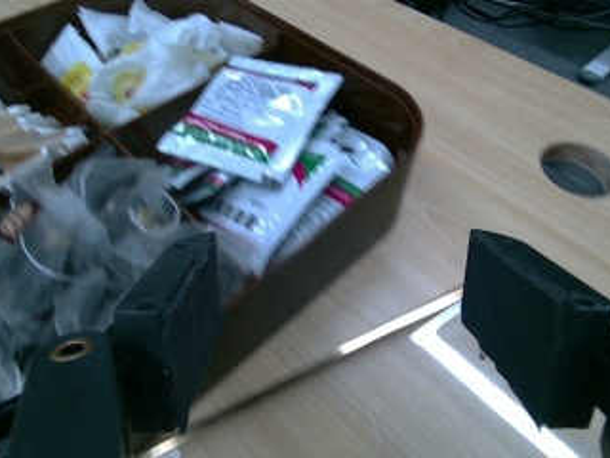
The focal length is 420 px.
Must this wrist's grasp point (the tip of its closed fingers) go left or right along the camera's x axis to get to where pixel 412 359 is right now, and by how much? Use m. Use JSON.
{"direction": "right", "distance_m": 0.043}

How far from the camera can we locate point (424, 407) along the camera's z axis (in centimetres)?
18.9

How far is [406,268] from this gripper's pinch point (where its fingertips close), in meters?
0.127

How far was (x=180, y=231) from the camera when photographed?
180 millimetres

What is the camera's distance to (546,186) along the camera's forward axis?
26.3 cm

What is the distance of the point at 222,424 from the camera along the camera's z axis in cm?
18.5

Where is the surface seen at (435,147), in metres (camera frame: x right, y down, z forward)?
(0.089, -0.055, 0.283)

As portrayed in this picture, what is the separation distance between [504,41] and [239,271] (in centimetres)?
166.9

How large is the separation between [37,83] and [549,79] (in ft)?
1.258

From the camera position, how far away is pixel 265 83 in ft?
0.759

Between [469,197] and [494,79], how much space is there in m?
0.129

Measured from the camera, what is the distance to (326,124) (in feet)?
0.764

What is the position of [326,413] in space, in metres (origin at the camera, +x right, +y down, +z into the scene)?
(0.010, 0.083, 0.187)

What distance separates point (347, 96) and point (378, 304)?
0.124m

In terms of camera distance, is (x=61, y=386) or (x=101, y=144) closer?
(x=61, y=386)

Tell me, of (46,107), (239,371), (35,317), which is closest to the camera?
(35,317)

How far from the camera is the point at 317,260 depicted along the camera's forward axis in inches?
7.30

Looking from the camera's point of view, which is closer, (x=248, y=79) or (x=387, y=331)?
(x=387, y=331)

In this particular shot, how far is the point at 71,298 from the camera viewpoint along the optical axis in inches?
6.39

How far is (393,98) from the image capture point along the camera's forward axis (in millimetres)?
224

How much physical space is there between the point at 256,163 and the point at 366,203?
5.7 centimetres

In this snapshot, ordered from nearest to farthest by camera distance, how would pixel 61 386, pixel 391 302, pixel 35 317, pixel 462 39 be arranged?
pixel 61 386
pixel 35 317
pixel 391 302
pixel 462 39

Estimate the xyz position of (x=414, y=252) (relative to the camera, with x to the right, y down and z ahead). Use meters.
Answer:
(0.062, 0.014, 0.236)

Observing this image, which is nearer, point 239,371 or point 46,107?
point 239,371

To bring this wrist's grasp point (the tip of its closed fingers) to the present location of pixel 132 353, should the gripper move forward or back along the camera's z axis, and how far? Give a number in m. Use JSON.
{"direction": "back", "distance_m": 0.046}

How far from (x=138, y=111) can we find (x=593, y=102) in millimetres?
323

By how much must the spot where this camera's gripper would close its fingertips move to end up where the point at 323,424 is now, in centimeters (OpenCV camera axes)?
(-0.1, 8.1, 7.2)
